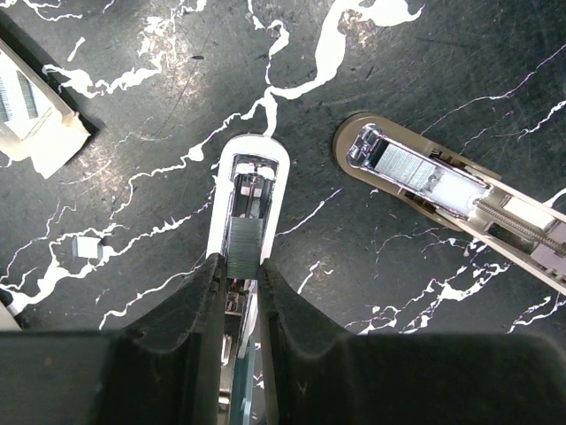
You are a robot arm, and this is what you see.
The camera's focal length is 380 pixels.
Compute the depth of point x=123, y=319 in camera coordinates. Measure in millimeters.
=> Maybe 198 mm.
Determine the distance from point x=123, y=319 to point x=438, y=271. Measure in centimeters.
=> Around 16.6 cm, point to point.
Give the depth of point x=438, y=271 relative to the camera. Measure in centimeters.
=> That's 20.1 cm.
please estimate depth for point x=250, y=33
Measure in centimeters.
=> That's 15.1 cm.
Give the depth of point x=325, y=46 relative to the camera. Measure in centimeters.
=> Point x=325, y=46 sits about 15.6 cm away.
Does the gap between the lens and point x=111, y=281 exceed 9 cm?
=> Yes.
